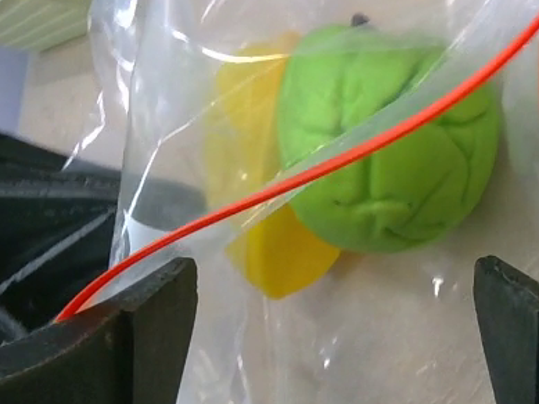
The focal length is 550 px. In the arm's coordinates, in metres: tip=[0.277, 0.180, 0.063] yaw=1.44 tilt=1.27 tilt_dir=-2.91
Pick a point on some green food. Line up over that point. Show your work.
Green food: pixel (378, 198)
Going straight down, the gripper lands at: (453, 279)
Error right in the picture ≈ 0.012 m, ignoring height (the point only appears left of the landing spot because of the viewpoint)
Error up in the picture ≈ 0.019 m
Picture right, in the arm's axes = (cos(yaw), sin(yaw)) = (cos(1.44), sin(1.44)) = (0.130, 0.991)
Picture up, in the arm's axes = (-sin(yaw), cos(yaw)) = (-0.991, 0.130)
Move = error right · picture right + error up · picture up = 0.012 · (0.130, 0.991) + 0.019 · (-0.991, 0.130) = (-0.017, 0.014) m
New position = tip + move = (0.277, 0.180) + (-0.017, 0.014) = (0.260, 0.194) m
Length of the move = √((-0.017)² + 0.014²) = 0.022 m
Lined up already (within 0.02 m)? 0.022 ≥ 0.02, so no
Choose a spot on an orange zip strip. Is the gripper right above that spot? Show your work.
Orange zip strip: pixel (344, 162)
Going straight down, the gripper lands at: (453, 279)
Error right in the picture ≈ 0.015 m, ignoring height (the point only appears left of the landing spot because of the viewpoint)
Error up in the picture ≈ 0.025 m
Picture right, in the arm's axes = (cos(yaw), sin(yaw)) = (cos(1.44), sin(1.44)) = (0.130, 0.991)
Picture up, in the arm's axes = (-sin(yaw), cos(yaw)) = (-0.991, 0.130)
Move = error right · picture right + error up · picture up = 0.015 · (0.130, 0.991) + 0.025 · (-0.991, 0.130) = (-0.023, 0.018) m
New position = tip + move = (0.277, 0.180) + (-0.023, 0.018) = (0.254, 0.198) m
Length of the move = √((-0.023)² + 0.018²) = 0.029 m
Lined up (within 0.02 m)? 0.029 ≥ 0.02, so no
